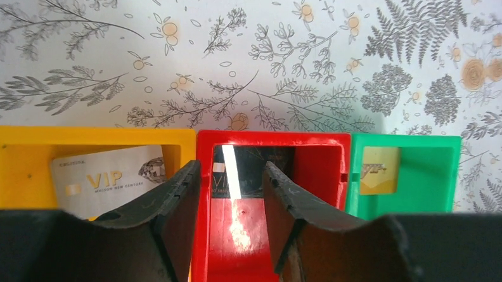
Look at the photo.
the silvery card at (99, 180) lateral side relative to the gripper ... Left
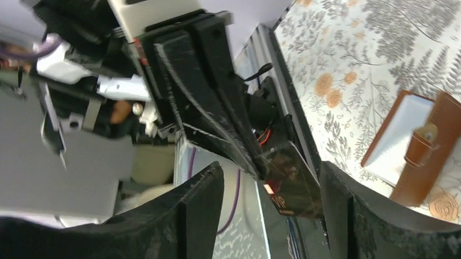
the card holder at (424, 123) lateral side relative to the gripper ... Right
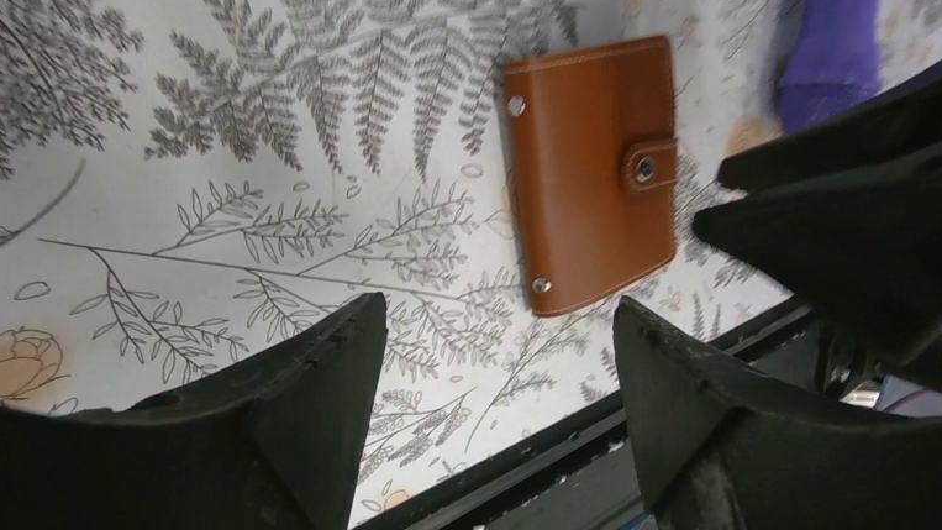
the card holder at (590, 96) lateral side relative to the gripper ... Right
